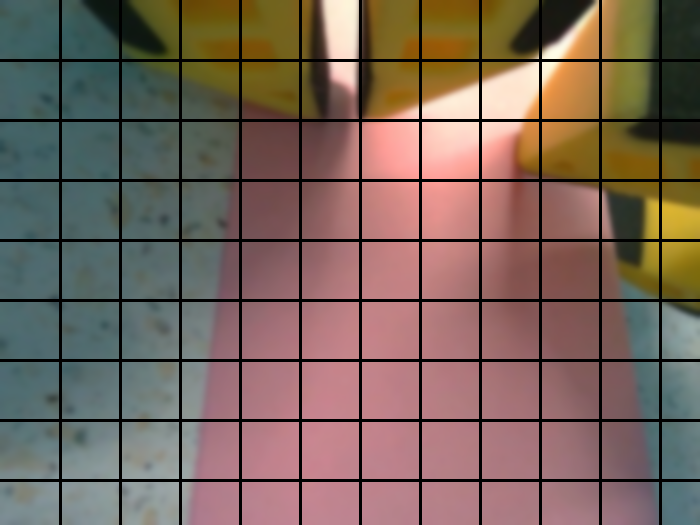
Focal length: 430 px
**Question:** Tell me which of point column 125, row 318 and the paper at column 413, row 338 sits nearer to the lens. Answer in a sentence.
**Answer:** Of point column 125, row 318 and the paper at column 413, row 338, the camera is closer to point column 125, row 318.

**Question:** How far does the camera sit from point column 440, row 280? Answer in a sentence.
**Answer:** The distance from the camera to point column 440, row 280 is 0.095 meters.

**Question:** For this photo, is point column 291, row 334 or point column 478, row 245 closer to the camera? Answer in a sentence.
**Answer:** In the depth comparison of point column 291, row 334 and point column 478, row 245, the closer one is point column 291, row 334.

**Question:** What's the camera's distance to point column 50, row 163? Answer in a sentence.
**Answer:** Point column 50, row 163 appears at a camera distance of 0.065 meters.

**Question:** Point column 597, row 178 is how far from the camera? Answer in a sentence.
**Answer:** Relative to the camera, point column 597, row 178 sits at a depth of 0.084 meters.

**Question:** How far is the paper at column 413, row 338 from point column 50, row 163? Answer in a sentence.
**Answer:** As the crow flies, the paper at column 413, row 338 to point column 50, row 163 is 0.071 meters.

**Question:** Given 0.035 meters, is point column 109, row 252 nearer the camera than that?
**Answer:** no

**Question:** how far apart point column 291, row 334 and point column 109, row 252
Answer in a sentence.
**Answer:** The actual distance between point column 291, row 334 and point column 109, row 252 is close to 0.032 meters.

